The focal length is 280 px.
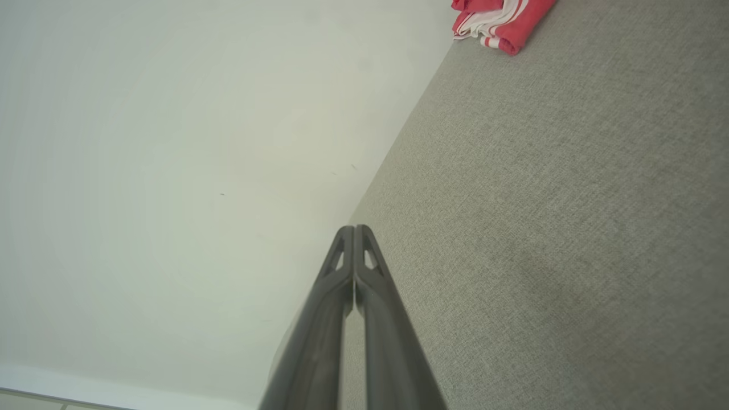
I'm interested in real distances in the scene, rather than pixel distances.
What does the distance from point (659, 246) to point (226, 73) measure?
63.2 centimetres

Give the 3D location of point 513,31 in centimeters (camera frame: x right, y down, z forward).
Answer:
(12.5, -16.5, 22.8)

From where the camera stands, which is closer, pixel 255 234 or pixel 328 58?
pixel 328 58

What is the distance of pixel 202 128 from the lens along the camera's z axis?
0.551 metres

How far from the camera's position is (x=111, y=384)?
0.856m

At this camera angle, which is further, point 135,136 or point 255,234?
point 255,234

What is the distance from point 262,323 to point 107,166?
0.549m

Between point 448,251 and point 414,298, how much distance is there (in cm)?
5.4

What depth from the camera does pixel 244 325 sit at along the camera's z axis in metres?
0.838

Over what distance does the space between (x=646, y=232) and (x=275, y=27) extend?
0.587 meters

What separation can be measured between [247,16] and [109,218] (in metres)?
0.502

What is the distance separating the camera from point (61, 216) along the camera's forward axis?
0.565 meters

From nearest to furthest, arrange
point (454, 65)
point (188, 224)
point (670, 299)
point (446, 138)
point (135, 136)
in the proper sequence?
1. point (670, 299)
2. point (446, 138)
3. point (454, 65)
4. point (135, 136)
5. point (188, 224)

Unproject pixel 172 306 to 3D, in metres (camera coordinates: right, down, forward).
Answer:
(-0.543, 0.226, 0.776)

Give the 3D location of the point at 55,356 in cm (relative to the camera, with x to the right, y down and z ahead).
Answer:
(-93.8, 39.3, 78.7)

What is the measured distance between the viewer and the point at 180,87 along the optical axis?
489 millimetres

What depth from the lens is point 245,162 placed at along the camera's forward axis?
60.1 centimetres

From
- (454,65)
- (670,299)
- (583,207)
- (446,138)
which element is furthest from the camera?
(454,65)

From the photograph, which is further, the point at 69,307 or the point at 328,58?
the point at 69,307

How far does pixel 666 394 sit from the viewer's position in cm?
10.1

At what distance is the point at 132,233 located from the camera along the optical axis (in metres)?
0.612

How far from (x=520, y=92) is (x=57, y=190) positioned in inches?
32.10

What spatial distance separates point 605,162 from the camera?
148 mm
